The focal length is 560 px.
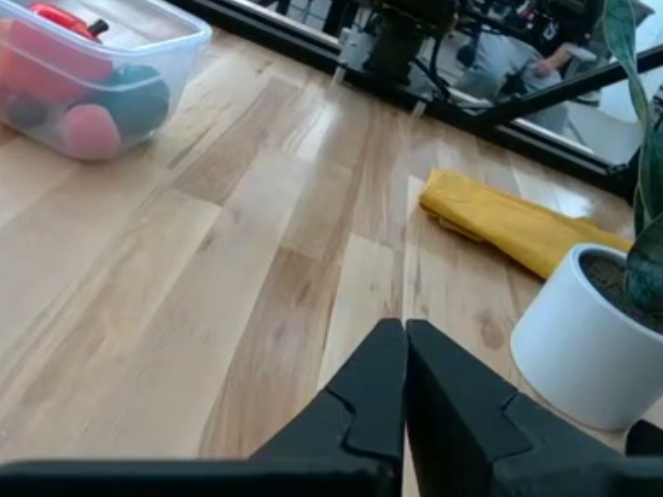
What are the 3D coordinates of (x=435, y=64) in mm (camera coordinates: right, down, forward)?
(132, -231, 700)

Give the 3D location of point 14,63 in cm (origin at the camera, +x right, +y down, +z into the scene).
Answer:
(-18.3, -10.7, 33.3)

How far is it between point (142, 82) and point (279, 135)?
0.534 feet

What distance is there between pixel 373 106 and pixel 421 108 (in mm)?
76

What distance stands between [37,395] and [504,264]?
349 millimetres

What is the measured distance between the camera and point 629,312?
1.020ft

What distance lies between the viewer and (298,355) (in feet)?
0.95

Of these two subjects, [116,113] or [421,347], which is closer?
[421,347]

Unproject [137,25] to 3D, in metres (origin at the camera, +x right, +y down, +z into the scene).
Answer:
(-0.145, -0.168, 0.429)

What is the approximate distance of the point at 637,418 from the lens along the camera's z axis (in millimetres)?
331

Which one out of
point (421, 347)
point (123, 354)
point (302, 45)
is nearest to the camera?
point (421, 347)

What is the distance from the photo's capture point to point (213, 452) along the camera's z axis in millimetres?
230

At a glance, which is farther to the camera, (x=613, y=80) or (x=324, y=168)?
(x=613, y=80)

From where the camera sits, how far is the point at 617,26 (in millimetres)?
283

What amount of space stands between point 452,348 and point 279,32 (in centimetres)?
68.4

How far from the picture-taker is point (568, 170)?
729mm

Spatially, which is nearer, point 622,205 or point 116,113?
point 116,113

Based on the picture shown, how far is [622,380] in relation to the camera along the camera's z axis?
309 mm

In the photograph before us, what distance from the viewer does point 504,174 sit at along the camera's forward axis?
0.63 metres

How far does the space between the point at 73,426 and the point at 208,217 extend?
0.549ft

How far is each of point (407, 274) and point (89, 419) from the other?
9.03 inches

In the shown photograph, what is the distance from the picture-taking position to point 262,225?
374mm

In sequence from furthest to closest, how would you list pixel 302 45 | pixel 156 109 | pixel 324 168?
pixel 302 45
pixel 324 168
pixel 156 109
